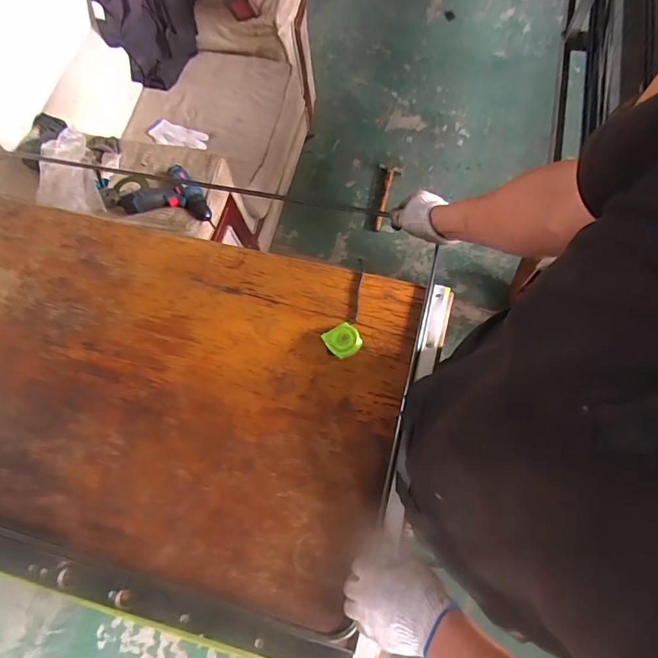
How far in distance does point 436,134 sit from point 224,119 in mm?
903

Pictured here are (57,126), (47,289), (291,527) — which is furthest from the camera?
(57,126)

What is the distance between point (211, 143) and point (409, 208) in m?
0.95

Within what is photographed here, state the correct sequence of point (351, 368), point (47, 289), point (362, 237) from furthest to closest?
point (362, 237) → point (47, 289) → point (351, 368)

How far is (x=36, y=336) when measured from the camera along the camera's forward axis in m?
0.80

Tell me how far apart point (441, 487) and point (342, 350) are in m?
0.35

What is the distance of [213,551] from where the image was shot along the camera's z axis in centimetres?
65.6

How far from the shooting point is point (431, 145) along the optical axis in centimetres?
179.3

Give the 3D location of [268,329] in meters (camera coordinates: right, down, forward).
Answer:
(-0.109, 0.000, 0.760)

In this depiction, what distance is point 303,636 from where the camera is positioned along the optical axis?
606 mm

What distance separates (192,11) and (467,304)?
4.533 ft

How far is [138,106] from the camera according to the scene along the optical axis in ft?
4.89

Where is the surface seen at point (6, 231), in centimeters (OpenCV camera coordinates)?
(-65.1, -19.7, 87.5)

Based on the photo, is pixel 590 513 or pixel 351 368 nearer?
pixel 590 513

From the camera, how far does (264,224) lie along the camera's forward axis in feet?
4.93

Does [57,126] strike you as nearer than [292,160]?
Yes

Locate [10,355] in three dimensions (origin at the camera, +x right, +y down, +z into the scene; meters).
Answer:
(-0.585, 0.049, 0.789)

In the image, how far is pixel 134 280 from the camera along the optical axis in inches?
32.24

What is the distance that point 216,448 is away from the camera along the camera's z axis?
708 mm

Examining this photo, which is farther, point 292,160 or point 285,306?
point 292,160

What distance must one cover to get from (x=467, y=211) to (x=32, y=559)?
865 mm

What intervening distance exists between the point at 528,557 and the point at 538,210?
0.39 m

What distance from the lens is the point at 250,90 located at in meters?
1.42
